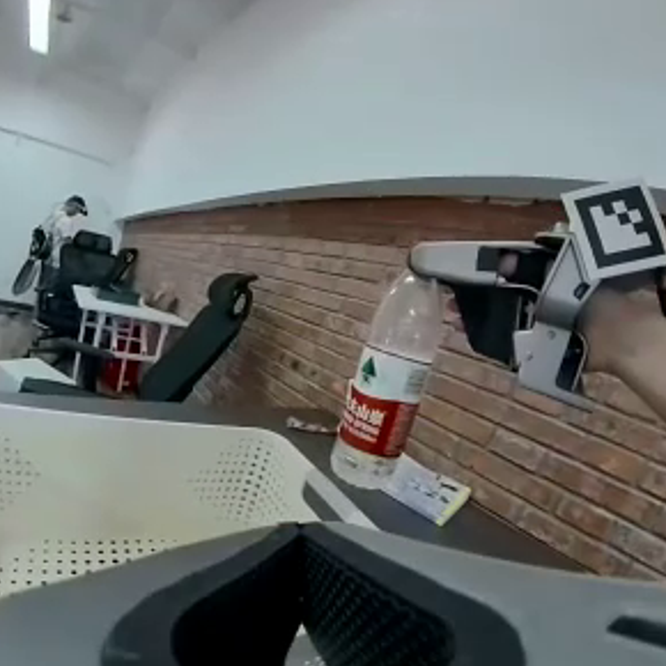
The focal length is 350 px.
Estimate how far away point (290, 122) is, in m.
1.215
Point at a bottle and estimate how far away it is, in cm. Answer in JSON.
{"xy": [384, 396], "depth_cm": 29.2}
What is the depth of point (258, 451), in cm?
41.3
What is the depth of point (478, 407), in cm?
72.5
